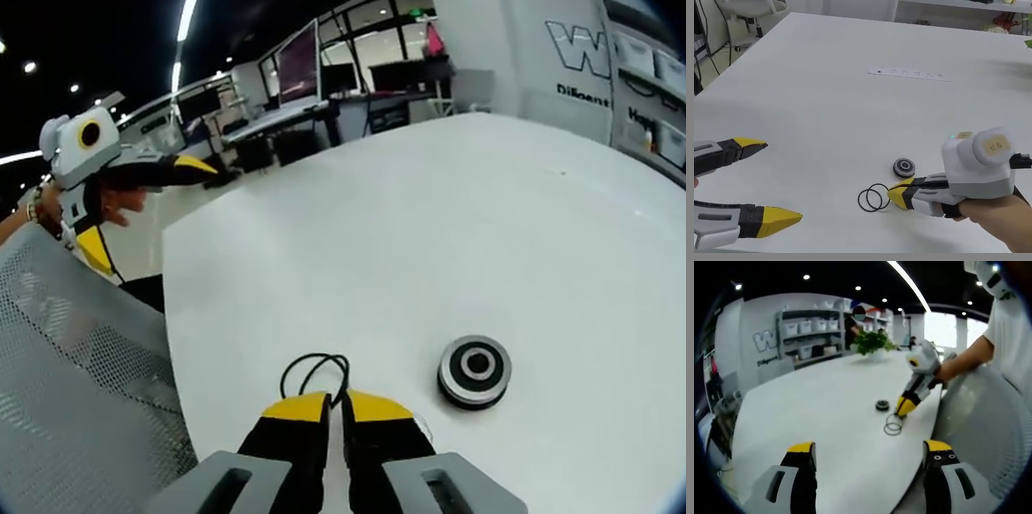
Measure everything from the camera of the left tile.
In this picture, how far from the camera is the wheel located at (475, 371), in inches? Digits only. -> 4.6
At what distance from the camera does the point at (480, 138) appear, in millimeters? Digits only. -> 499
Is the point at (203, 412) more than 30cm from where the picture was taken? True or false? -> False
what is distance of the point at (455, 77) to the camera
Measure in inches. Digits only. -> 66.7
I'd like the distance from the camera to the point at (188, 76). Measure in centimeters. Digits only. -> 334.1
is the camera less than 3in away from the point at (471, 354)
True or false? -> False
